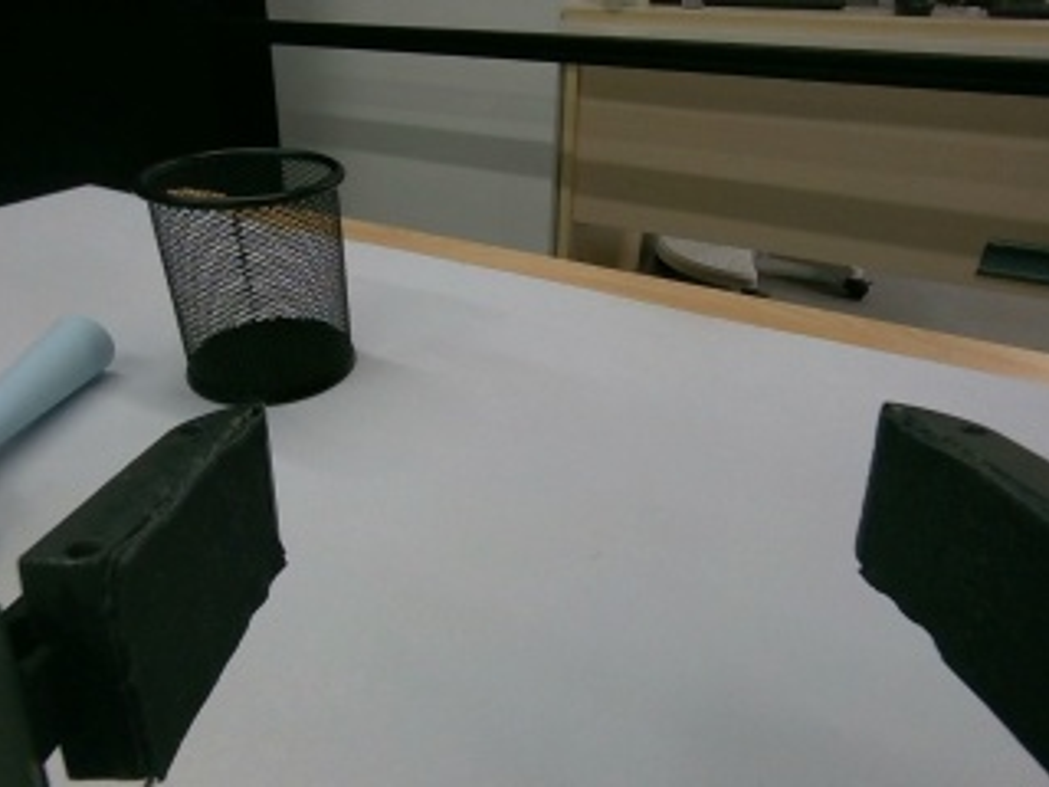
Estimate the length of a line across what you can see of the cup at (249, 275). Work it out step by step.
Actual size ≈ 7.6 cm
Opposite edges: (167, 280), (343, 270)
Size in pixels = sqrt((343 - 167)^2 + (280 - 270)^2) = 176 px
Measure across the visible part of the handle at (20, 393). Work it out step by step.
Actual size ≈ 2.4 cm
Opposite edges: (3, 374), (38, 414)
Size in pixels = sqrt((38 - 3)^2 + (414 - 374)^2) = 53 px
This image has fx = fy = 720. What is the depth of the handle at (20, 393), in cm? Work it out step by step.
Depth = focal length * actual size / size in pixels = 720 * 2.4 / 53 = 32.6 cm
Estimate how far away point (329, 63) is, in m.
1.599
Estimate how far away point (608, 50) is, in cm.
107.1
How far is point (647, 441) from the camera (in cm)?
31.0
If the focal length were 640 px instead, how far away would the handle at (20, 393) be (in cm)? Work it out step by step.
Depth = focal length * actual size / size in pixels = 640 * 2.4 / 53 = 29.0 cm
